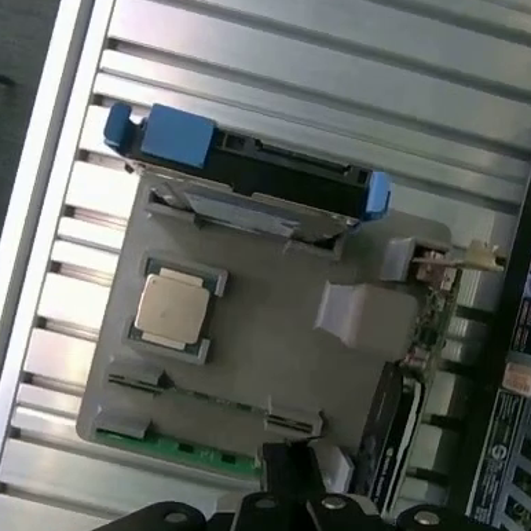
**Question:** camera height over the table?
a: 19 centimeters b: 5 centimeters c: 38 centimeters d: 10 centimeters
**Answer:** c

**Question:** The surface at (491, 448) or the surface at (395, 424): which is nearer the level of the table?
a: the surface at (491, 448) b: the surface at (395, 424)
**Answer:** a

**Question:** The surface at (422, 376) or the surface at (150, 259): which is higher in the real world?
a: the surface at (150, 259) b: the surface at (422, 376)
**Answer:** b

